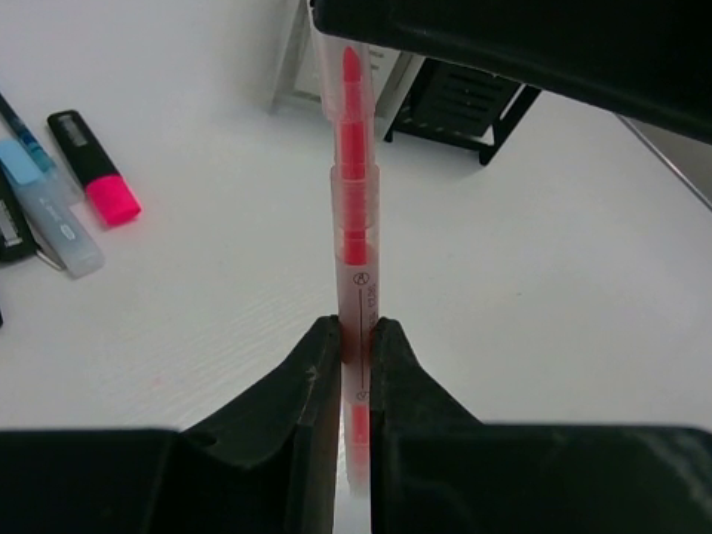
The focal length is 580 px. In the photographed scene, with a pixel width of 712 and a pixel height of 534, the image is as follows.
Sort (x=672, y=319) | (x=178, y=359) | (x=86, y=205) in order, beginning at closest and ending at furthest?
(x=178, y=359)
(x=86, y=205)
(x=672, y=319)

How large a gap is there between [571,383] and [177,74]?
1.388ft

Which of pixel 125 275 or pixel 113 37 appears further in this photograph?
pixel 113 37

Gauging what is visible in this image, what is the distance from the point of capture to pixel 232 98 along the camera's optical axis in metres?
0.512

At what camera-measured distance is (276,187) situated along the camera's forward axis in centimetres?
47.6

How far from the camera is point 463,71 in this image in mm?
480

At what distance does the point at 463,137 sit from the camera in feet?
1.817

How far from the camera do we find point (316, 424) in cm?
8.8

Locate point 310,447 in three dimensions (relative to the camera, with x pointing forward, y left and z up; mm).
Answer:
(82, 6, -25)

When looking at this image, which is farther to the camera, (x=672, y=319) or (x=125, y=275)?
(x=672, y=319)

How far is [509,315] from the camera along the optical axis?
0.481 meters

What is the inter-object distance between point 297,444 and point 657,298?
558mm

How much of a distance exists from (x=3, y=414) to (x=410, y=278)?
28.9 cm

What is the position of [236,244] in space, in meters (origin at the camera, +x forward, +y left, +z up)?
(0.438, 0.089, 0.017)

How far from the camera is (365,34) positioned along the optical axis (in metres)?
0.094

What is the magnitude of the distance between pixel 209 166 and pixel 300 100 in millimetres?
110

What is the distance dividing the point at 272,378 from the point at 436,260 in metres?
0.395

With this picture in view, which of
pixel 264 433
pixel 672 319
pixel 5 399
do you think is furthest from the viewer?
pixel 672 319

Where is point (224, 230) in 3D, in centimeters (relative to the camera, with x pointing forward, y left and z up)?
(44.0, 9.8, 2.7)

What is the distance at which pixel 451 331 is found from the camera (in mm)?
454

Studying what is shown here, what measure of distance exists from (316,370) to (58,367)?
0.307m

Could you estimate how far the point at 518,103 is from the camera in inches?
20.28

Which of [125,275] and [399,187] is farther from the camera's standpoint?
[399,187]
